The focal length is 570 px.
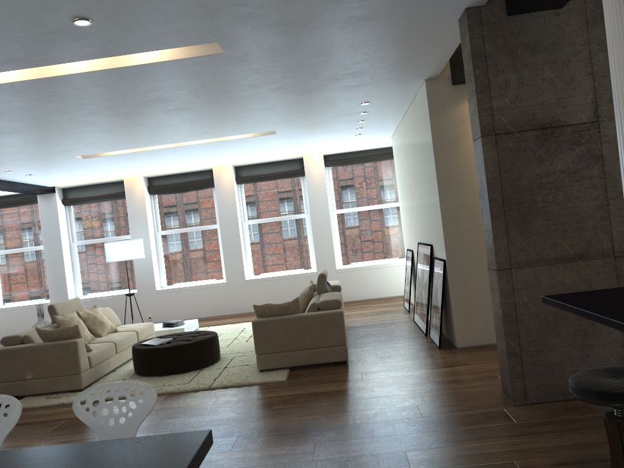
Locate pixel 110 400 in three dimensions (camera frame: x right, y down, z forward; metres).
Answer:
(-2.07, 1.71, 5.82)

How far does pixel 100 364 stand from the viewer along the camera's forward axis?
22.3 ft

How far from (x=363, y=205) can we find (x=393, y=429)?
7895mm

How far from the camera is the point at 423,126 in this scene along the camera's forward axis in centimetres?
677

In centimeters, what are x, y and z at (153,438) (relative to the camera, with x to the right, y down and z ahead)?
(-63, 81, 227)

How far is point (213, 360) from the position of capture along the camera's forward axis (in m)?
6.87

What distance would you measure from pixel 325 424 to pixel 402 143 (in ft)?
18.0

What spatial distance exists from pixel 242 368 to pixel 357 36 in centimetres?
383

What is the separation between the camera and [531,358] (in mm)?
4255

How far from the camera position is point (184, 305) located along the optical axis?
37.8ft

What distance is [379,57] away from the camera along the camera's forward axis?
5250 millimetres

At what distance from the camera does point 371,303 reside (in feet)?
35.3

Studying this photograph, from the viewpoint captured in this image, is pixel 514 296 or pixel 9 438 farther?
pixel 9 438

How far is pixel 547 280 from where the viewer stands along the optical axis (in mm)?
4244

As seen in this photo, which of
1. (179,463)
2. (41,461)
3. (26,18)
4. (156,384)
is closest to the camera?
(179,463)

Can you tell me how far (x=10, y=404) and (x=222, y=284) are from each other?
861cm

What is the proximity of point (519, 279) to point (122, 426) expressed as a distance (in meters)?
2.94

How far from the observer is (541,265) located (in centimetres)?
425

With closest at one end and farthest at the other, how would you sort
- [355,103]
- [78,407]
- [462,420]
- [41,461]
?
1. [41,461]
2. [78,407]
3. [462,420]
4. [355,103]

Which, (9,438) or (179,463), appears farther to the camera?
(9,438)

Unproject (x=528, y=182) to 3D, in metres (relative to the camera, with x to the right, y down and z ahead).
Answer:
(1.61, -0.39, 4.24)

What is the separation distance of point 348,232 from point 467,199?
5481 millimetres

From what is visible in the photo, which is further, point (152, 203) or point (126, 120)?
point (152, 203)
